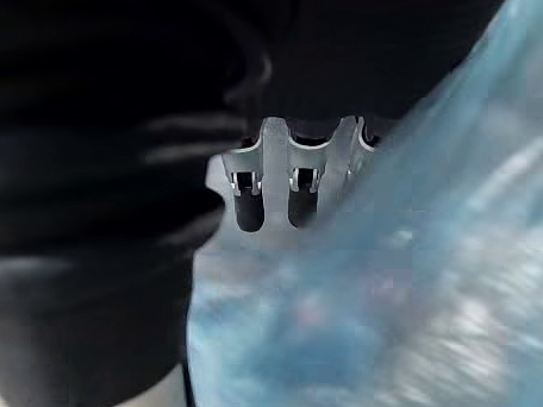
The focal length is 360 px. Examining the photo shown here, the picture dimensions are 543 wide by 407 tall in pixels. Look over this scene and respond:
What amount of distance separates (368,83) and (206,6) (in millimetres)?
29

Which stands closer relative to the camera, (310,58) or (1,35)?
(1,35)

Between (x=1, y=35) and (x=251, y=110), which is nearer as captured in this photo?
(x=1, y=35)

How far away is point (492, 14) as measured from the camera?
5.9 centimetres

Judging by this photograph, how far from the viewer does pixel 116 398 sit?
61mm

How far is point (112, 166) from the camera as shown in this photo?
0.05 meters

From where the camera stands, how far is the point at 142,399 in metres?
0.06

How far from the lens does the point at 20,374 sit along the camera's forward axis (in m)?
0.06

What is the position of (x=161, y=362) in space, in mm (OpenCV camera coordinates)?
(-21, 30, 65)

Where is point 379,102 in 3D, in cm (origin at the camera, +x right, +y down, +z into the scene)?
(1.9, -1.7, 6.4)

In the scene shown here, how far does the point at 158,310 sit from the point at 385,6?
57mm

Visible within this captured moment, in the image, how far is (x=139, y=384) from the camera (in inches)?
2.48

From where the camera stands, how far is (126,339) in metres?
0.06

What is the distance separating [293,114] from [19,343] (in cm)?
5.9

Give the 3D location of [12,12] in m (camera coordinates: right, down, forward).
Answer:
(-0.026, -0.019, 0.039)

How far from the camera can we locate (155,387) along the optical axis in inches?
2.58

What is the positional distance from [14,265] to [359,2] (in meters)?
0.06

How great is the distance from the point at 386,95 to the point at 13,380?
7.6 cm

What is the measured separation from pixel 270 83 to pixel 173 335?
0.05m

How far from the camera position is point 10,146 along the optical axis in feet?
0.14
